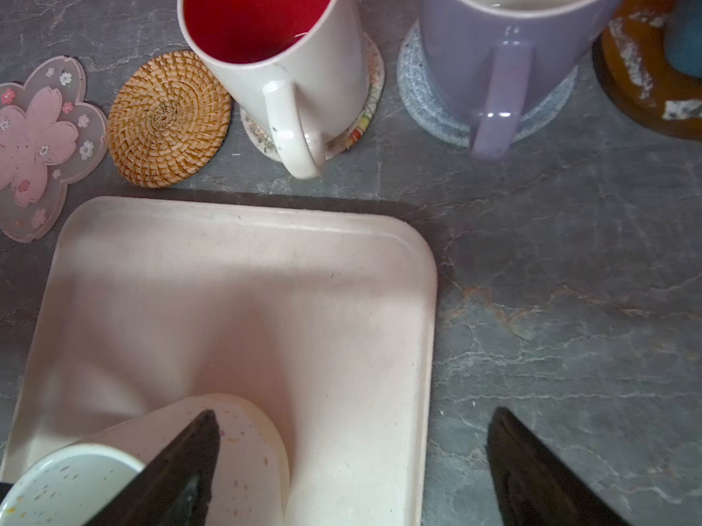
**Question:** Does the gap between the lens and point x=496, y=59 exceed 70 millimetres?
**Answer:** yep

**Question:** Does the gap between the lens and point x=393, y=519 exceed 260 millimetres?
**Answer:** nope

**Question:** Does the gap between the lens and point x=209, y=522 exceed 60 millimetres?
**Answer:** yep

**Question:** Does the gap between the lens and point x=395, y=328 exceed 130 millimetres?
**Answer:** yep

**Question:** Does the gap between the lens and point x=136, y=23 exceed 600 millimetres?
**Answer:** nope

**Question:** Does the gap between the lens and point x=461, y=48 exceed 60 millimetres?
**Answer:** yep

